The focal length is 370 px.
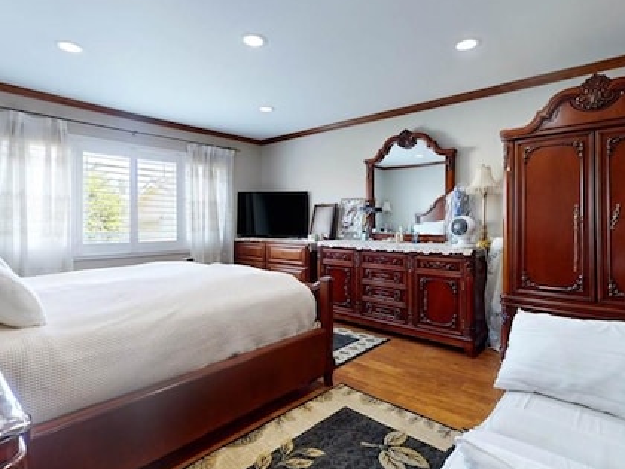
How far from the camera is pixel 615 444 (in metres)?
1.16

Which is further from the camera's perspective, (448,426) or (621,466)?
(448,426)

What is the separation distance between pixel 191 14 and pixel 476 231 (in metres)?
2.84

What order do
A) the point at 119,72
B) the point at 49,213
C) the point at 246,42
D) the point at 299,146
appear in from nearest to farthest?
1. the point at 246,42
2. the point at 119,72
3. the point at 49,213
4. the point at 299,146

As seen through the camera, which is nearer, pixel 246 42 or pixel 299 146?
pixel 246 42

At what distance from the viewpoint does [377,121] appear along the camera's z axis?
412cm

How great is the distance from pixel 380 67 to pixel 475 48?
0.69m

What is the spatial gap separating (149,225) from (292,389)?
9.81 ft

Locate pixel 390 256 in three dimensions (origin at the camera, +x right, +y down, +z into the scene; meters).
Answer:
(0.76, 0.21, 3.53)

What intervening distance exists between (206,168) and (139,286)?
293 cm

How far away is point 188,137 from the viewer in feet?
15.4

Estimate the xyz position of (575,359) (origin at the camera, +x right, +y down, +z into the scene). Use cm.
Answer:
(102, 48, 141)

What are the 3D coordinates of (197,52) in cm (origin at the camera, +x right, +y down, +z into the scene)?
(-82, -130, 261)

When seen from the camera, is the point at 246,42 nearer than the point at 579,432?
No

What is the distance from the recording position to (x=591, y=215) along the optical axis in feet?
7.59

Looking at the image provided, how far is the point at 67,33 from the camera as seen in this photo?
2.37m

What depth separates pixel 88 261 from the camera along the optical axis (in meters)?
3.93

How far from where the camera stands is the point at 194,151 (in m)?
4.66

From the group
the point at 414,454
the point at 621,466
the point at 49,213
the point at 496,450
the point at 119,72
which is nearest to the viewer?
the point at 496,450

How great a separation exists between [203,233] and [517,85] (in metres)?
3.79

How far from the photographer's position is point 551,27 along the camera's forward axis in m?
2.20

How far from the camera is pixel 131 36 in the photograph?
239cm

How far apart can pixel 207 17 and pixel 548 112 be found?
2271mm
